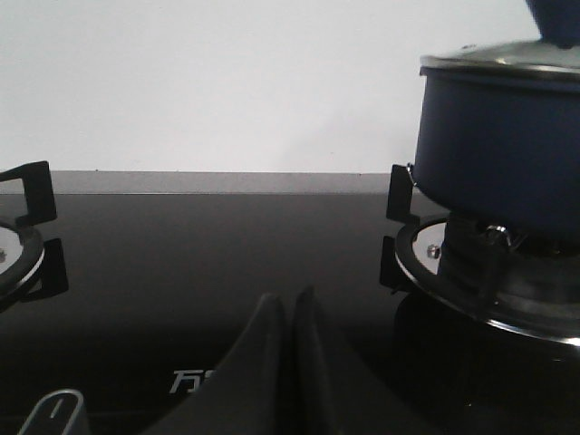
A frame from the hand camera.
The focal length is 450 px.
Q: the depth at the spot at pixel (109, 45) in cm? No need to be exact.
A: about 49 cm
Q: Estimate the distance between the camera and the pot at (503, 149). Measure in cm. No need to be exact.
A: about 24 cm
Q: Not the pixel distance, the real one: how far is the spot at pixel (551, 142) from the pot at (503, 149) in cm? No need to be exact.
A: about 2 cm
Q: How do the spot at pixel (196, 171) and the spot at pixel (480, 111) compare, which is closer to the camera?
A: the spot at pixel (480, 111)
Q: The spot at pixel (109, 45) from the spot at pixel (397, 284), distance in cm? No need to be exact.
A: about 40 cm
